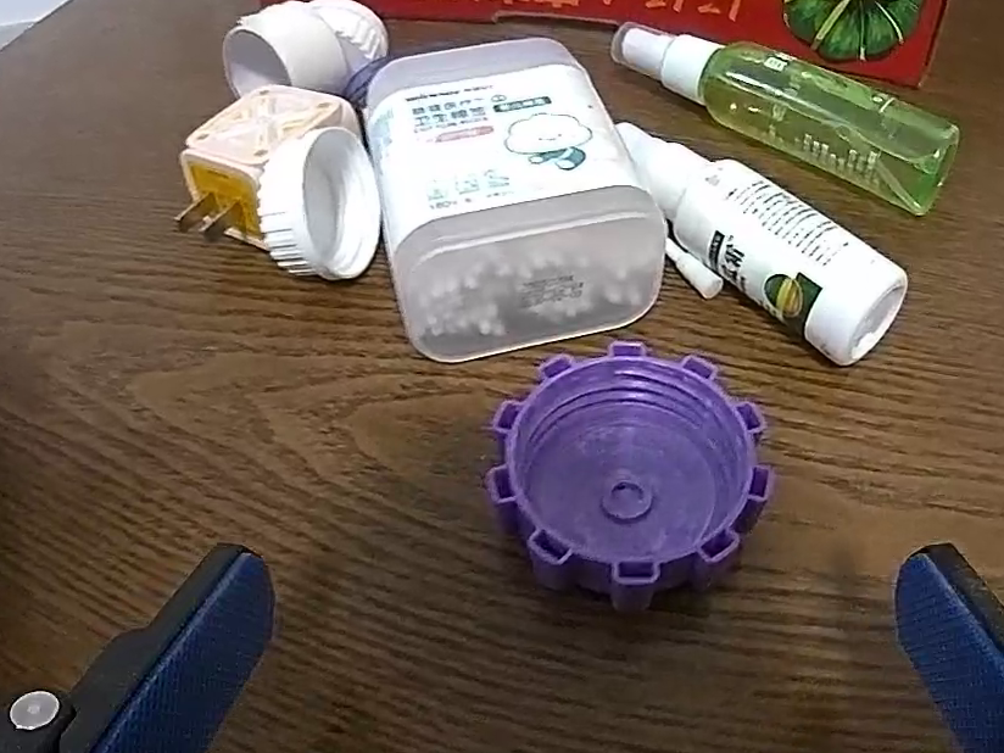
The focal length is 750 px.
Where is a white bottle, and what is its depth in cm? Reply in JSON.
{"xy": [781, 247], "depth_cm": 17.5}
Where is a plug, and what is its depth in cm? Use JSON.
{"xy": [245, 174], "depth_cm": 18.8}
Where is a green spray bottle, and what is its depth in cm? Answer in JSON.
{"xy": [806, 120], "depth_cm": 22.6}
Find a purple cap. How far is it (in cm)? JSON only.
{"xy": [629, 479], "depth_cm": 14.8}
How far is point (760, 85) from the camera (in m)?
0.23
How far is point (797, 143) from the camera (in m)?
0.23
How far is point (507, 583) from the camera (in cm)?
14.3
